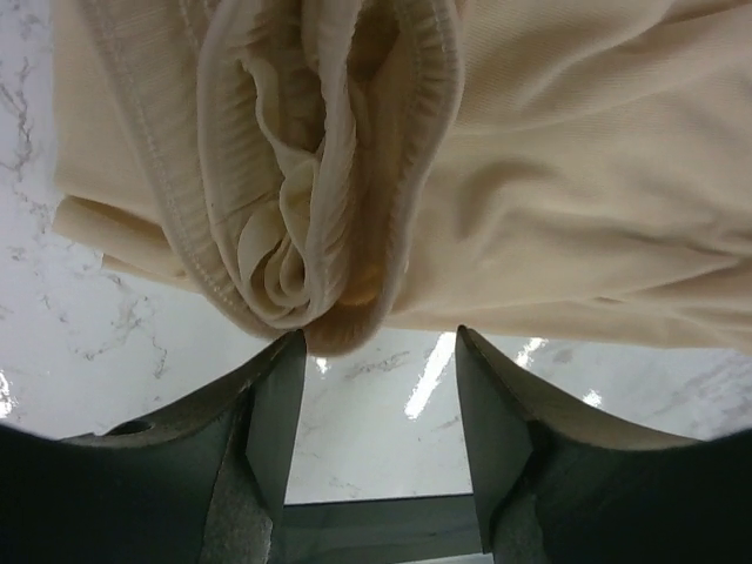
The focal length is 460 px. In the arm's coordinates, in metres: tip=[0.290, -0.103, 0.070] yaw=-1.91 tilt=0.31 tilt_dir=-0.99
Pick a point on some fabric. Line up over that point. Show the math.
Fabric: pixel (570, 202)
Spot straight below the gripper: (367, 305)
Gap right in the image ≈ 0.093 m
Gap up in the image ≈ 0.016 m
Image right, in the arm's axes = (cos(yaw), sin(yaw)) = (cos(-1.91), sin(-1.91)) = (-0.333, -0.943)
Image up, in the arm's axes = (-sin(yaw), cos(yaw)) = (0.943, -0.333)
Move = gap right · image right + gap up · image up = 0.093 · (-0.333, -0.943) + 0.016 · (0.943, -0.333) = (-0.016, -0.093) m
New position = tip + move = (0.290, -0.103) + (-0.016, -0.093) = (0.274, -0.196) m
Distance to move = √((-0.016)² + (-0.093)²) = 0.094 m
Lined up before moving (within 0.02 m)? 0.094 ≥ 0.02, so no
